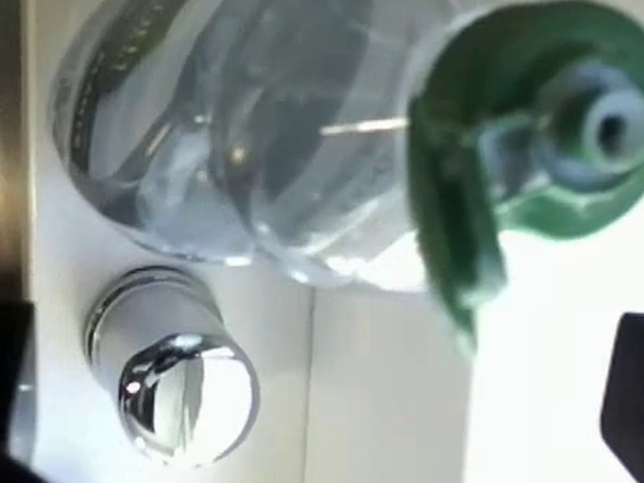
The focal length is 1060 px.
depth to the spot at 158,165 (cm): 18.8
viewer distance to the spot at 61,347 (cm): 33.5
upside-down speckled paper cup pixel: No upside-down speckled paper cup in this image
